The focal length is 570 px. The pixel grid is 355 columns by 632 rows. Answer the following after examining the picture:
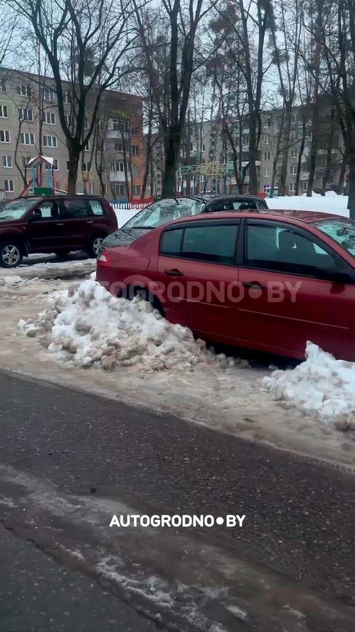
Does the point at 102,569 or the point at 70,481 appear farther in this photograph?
the point at 70,481

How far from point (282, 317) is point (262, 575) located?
121 inches

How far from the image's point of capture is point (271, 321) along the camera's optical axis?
5680mm

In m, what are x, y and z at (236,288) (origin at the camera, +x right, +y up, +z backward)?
(0.62, 0.28, -5.94)

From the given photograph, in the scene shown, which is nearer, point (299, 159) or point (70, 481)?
point (70, 481)

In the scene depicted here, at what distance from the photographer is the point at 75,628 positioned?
2.49 metres

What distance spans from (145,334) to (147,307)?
1.56ft

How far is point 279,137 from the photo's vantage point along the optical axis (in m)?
48.6

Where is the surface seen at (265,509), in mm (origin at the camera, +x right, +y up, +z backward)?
(536, -1180, -3459)

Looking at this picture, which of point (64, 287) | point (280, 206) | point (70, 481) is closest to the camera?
point (70, 481)

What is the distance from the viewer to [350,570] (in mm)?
2912

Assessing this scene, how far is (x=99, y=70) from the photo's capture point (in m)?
25.1

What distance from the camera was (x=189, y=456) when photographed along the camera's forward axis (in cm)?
415

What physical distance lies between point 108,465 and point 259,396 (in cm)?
181

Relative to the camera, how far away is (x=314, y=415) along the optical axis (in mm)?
4754

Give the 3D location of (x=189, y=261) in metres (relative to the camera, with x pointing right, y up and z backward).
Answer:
(0.14, 0.63, -6.52)

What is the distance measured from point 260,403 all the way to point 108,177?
67.0m

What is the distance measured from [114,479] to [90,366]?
2.53m

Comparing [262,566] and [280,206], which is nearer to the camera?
[262,566]

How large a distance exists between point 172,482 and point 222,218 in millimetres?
3447

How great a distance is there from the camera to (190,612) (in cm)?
260

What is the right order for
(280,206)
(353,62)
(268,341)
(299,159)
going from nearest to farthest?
1. (268,341)
2. (353,62)
3. (280,206)
4. (299,159)

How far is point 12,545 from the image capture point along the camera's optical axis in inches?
122
